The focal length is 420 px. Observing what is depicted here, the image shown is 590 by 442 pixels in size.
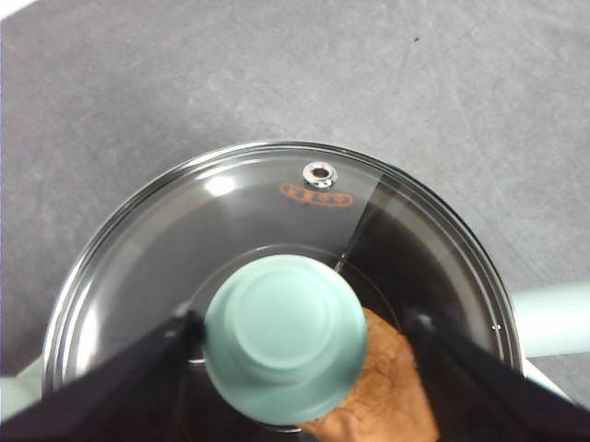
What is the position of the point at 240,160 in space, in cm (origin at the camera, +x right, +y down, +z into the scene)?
(-2.6, -2.6, 17.5)

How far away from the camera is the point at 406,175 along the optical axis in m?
0.177

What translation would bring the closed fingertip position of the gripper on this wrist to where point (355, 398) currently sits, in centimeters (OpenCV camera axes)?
(1.7, 3.1, 2.0)

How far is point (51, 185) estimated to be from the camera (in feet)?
1.052

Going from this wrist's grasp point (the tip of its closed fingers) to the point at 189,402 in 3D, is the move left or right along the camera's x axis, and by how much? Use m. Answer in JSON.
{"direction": "left", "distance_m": 0.039}

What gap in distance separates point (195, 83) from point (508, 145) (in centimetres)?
26.6

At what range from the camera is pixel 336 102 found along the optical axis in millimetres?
356

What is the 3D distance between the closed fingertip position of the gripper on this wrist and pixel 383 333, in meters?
0.046

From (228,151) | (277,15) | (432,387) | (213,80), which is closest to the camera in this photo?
(432,387)

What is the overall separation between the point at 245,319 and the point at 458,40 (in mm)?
375

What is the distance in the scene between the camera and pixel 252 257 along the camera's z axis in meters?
0.190

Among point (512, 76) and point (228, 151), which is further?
point (512, 76)

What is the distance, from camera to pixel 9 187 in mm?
320

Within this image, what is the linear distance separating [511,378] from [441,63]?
13.75 inches

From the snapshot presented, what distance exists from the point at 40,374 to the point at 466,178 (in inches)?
11.89

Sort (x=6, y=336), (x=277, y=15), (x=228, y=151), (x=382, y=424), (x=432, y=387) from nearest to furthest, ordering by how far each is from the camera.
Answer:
(x=432, y=387) → (x=382, y=424) → (x=228, y=151) → (x=6, y=336) → (x=277, y=15)

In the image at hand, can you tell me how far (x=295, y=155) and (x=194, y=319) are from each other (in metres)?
0.083

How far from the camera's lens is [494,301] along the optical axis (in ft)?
0.512

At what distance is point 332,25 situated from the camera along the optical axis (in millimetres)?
389

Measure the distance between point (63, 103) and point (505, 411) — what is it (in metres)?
0.384

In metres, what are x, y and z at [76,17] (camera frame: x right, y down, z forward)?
(-0.207, -0.187, 0.385)

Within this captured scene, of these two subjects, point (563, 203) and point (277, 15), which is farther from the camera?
point (277, 15)

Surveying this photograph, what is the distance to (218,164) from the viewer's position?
6.79 inches

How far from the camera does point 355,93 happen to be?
36.0cm

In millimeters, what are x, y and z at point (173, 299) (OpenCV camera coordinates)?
(-53, 33, 174)

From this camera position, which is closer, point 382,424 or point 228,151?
point 382,424

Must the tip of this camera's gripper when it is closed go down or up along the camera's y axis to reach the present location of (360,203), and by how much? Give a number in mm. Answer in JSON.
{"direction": "up", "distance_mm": 38}
